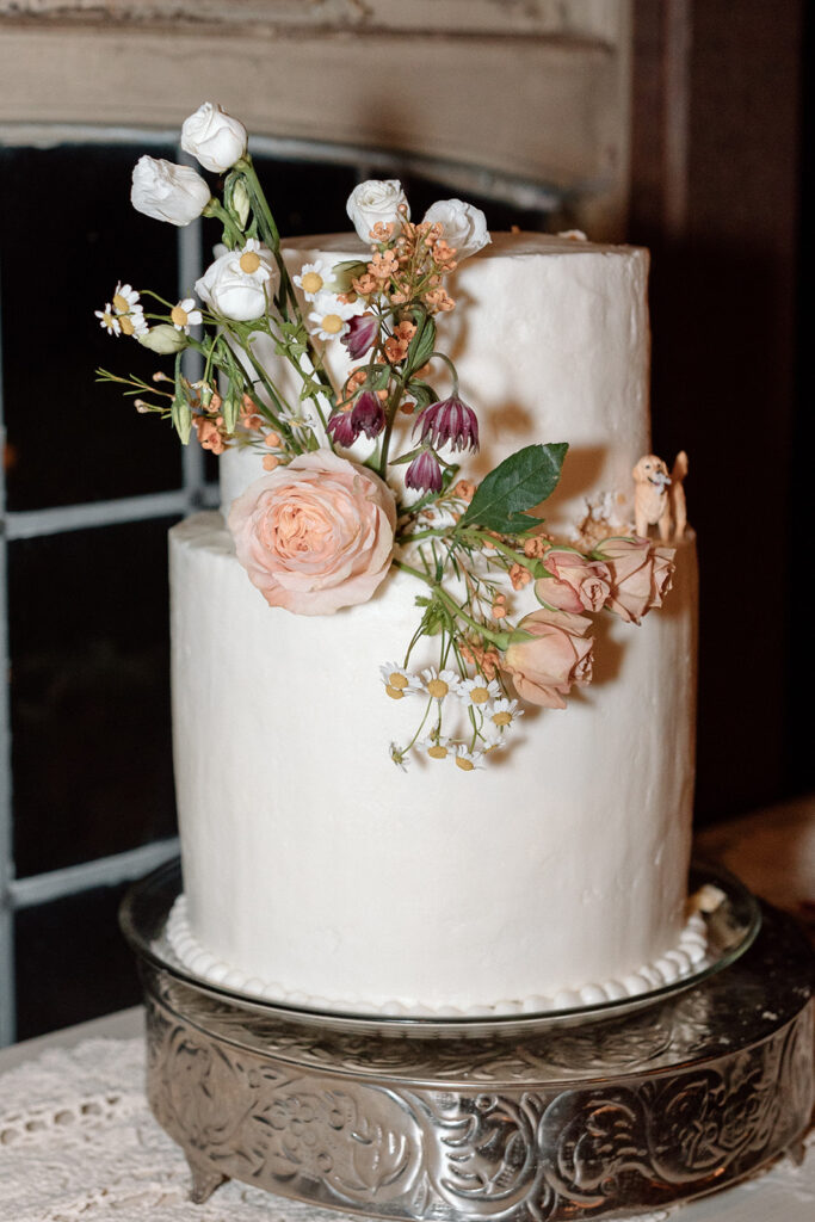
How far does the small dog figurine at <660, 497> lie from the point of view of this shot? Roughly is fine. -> 95 centimeters.
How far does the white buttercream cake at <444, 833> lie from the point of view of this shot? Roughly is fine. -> 93 centimeters.
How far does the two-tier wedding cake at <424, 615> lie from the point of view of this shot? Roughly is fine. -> 90 centimeters.
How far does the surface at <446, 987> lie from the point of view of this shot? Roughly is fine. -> 94 centimeters.
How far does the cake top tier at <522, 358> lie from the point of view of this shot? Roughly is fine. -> 93 centimeters.
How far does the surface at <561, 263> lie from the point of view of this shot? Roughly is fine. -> 93 centimeters.
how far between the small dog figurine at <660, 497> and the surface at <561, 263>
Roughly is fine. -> It comes to 10 centimeters.
